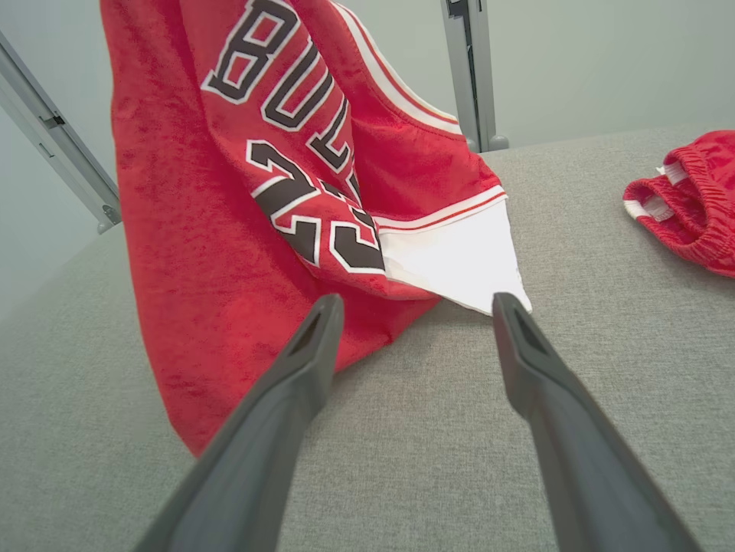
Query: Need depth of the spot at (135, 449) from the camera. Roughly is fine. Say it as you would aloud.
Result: Twenty-nine centimetres.
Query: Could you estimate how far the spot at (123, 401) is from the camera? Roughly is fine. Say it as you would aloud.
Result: Thirty-two centimetres.
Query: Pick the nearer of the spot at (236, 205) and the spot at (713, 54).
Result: The spot at (236, 205).
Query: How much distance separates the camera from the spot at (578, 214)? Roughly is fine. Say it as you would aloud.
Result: Thirty-one centimetres.
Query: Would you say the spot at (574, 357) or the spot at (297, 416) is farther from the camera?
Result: The spot at (574, 357).
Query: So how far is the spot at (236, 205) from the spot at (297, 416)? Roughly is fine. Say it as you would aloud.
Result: Sixteen centimetres.
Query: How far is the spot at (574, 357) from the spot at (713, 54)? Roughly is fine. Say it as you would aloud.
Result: Seventy-five centimetres.
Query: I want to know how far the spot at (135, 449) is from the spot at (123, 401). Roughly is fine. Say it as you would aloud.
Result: Five centimetres.
